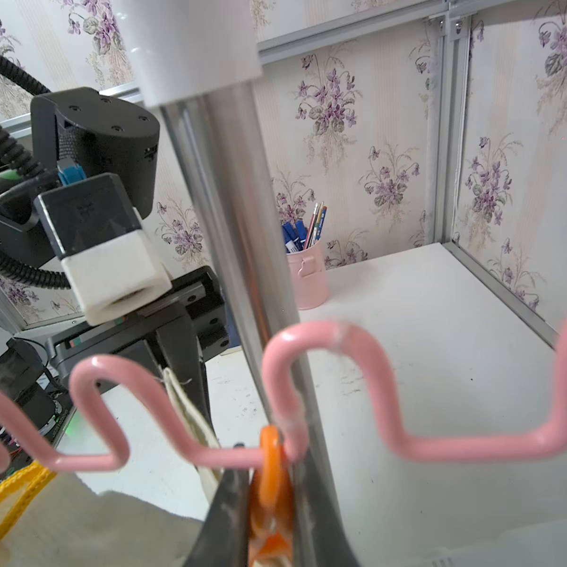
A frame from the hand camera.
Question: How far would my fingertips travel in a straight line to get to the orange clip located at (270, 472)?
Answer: Approximately 0.021 metres

